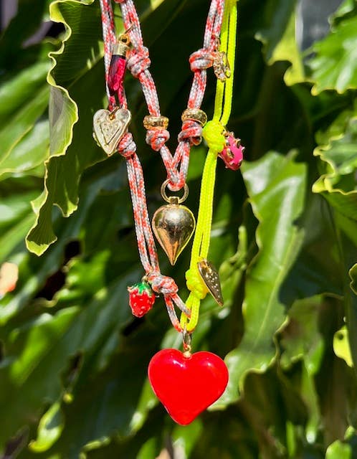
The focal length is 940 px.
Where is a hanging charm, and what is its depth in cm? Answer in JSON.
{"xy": [173, 224], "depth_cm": 26.2}
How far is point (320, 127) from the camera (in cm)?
31.2
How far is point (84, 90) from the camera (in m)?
0.287
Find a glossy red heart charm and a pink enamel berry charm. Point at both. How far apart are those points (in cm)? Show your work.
Glossy red heart charm: pixel (187, 382), depth ≈ 26.7 cm
Pink enamel berry charm: pixel (232, 152), depth ≈ 26.8 cm
Gap in the image plane ≈ 6.7 cm
Depth gap = 26.8 - 26.7 = 0.1 cm
Straight-line distance = √(gap in the image plane² + depth gap²) = √(6.7² + 0.1²) = 6.7 cm
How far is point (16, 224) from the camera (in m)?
0.334
